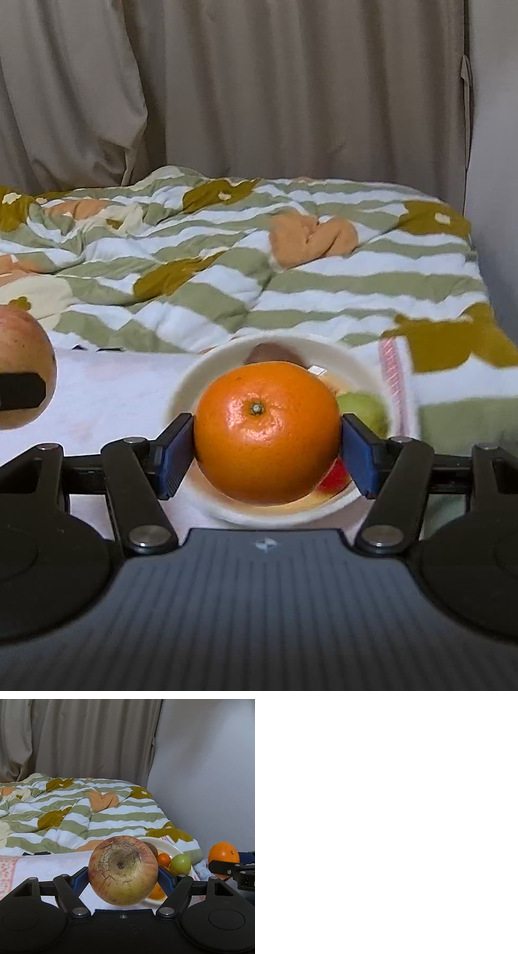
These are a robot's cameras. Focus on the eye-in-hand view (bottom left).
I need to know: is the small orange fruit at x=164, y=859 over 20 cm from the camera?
yes
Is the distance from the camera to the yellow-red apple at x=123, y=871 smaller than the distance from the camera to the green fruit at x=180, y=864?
yes
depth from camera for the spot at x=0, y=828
around 53.3 cm
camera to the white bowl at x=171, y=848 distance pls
around 40.6 cm
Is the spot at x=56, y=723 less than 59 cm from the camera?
no
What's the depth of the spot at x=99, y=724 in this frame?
around 103.1 cm
